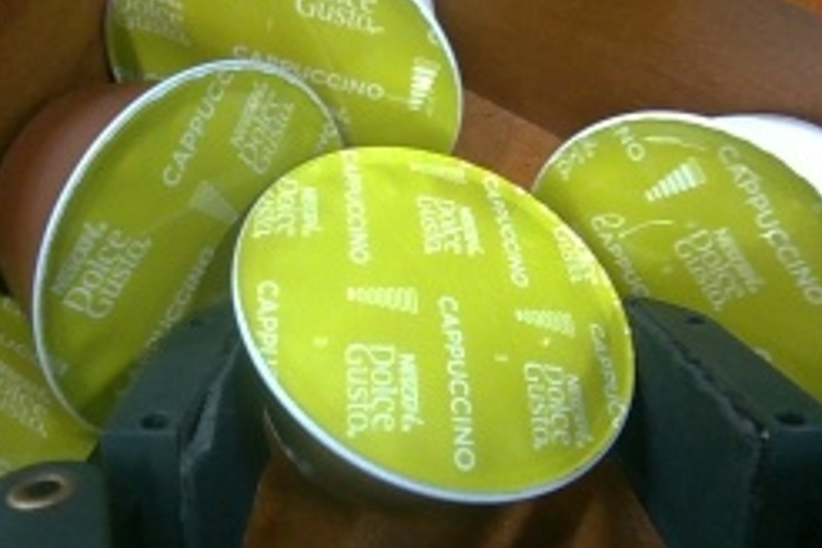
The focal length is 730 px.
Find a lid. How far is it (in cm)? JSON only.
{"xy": [432, 319], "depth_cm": 7.9}
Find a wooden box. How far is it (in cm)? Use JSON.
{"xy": [623, 8], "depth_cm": 10.5}
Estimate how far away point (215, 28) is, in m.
0.10
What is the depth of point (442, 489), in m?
0.07
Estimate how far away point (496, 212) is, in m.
0.09
